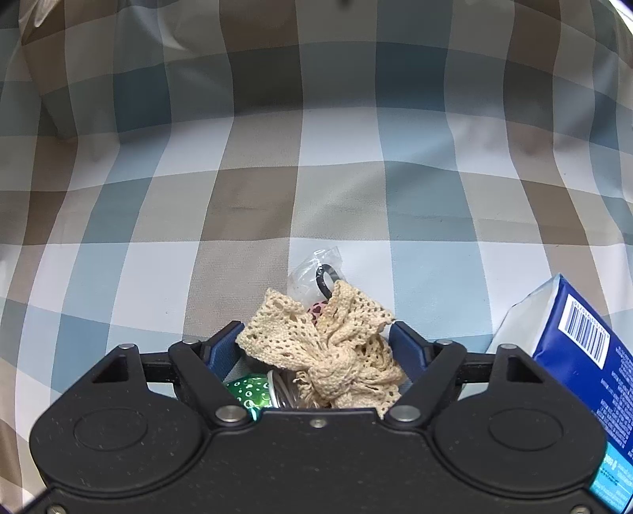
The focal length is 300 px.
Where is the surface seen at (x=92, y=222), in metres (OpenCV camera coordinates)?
(-0.203, -0.032, 0.205)

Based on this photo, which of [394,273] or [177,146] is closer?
[394,273]

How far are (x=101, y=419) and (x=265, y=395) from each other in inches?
2.73

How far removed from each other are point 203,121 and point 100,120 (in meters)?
0.120

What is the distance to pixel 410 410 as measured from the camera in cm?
6.1

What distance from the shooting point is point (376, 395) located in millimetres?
121

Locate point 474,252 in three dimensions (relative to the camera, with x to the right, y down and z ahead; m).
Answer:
(0.105, -0.004, 0.180)

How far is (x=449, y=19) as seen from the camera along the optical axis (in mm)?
166

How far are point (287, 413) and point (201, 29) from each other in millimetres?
272

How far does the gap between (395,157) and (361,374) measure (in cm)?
16.2

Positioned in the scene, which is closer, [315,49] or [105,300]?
[105,300]

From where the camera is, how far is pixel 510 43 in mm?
170

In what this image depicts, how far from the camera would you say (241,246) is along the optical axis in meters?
0.187

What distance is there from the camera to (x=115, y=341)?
0.161m

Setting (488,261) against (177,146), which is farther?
(177,146)

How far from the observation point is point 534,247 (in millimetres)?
180

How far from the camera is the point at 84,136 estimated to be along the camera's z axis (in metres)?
0.221

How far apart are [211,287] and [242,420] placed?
5.09 inches

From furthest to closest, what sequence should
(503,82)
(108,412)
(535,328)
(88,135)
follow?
(88,135)
(503,82)
(535,328)
(108,412)

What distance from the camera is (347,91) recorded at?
226mm

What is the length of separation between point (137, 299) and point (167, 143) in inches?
5.84

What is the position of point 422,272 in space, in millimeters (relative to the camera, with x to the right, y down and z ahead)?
(64, 9, 176)

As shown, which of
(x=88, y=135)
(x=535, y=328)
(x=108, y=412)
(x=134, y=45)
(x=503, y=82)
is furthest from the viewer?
(x=88, y=135)
